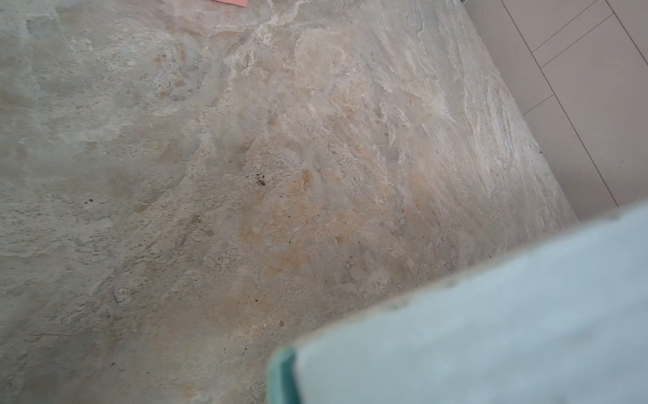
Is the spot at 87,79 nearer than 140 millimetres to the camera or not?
no
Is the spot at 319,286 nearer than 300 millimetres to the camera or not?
yes
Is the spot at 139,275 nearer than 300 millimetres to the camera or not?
yes
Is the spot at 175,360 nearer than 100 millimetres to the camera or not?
no
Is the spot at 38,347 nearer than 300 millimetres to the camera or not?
yes
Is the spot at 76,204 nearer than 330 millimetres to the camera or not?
yes
